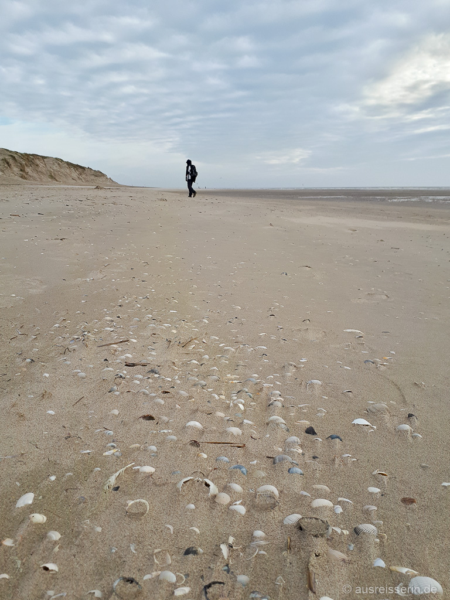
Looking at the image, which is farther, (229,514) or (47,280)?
(47,280)

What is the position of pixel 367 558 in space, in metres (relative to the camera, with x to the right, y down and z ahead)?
(0.69, 1.25, 1.72)

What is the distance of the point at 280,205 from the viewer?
18922 mm

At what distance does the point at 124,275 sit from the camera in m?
6.04

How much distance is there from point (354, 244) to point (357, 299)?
14.9ft

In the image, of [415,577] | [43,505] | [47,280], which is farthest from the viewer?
[47,280]

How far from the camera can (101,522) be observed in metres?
1.90

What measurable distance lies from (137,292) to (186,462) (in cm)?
345

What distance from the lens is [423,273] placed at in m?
7.18

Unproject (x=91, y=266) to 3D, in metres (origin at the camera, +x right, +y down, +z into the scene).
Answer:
(-2.38, -0.59, 6.33)

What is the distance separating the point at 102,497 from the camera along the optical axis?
2.04 meters

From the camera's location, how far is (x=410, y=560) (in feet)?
5.60

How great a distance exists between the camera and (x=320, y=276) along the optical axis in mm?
6777

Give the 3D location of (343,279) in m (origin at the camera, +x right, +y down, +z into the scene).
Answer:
(2.22, -0.39, 6.67)

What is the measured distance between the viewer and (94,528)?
186 cm

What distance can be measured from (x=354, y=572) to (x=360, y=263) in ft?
22.8

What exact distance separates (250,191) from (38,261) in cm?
6125

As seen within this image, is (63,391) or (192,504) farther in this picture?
(63,391)

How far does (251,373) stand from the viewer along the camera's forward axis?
3408 mm

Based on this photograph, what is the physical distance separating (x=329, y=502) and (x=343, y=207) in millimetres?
20747

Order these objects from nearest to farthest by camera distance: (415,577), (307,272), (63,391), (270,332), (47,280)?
(415,577) < (63,391) < (270,332) < (47,280) < (307,272)

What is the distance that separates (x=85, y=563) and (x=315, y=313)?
3969 millimetres

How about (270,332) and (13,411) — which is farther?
(270,332)
